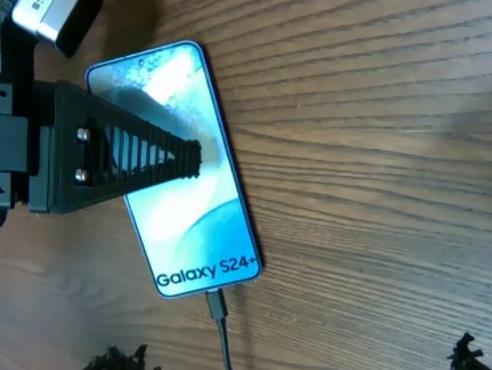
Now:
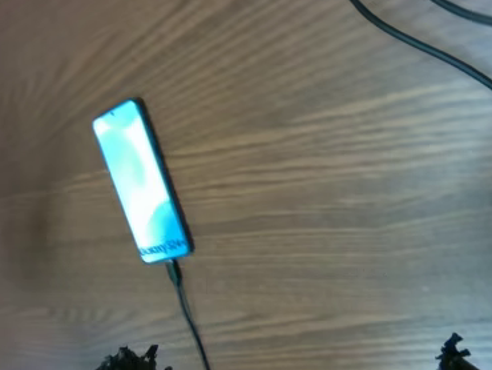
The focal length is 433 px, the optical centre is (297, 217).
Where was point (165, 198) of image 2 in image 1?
[230, 195]
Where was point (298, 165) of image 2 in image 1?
[472, 205]
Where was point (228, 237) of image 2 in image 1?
[317, 267]
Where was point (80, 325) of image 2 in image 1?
[83, 299]
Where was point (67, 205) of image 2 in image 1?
hidden
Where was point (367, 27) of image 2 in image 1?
out of view
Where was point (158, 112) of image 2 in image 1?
[242, 62]
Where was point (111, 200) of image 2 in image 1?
hidden
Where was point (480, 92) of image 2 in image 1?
out of view
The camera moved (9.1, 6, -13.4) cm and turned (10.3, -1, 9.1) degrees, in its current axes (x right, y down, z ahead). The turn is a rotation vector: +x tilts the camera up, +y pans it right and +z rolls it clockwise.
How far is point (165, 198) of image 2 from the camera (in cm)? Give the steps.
In image 1: (230, 195)
Lens distortion: small
Corrected for the turn = (230, 195) rotated by (-10.3, 1, -9.1) degrees = (241, 283)
Shift in y = 283 - 198 = 85 px
Pixels from centre = 283 - 217 = 66 px
Depth = (focal length * move down - pixels from centre * move ahead) / shift = (433 * 6 - 66 * (-13.4)) / 85 = (2598 - (-884.4)) / 85 = 3482.4 / 85 = 41.0 cm
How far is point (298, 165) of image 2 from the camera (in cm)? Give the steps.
In image 1: (472, 205)
Lens distortion: small
Corrected for the turn = (472, 205) rotated by (-10.3, 1, -9.1) degrees = (484, 255)
Shift in x = 484 - 298 = 186 px
Pixels from centre = 484 - 297 = 187 px
Depth = (focal length * move right - pixels from centre * move ahead) / shift = (433 * 9.1 - 187 * (-13.4)) / 186 = (3940.3 - (-2505.8)) / 186 = 6446.1 / 186 = 34.7 cm
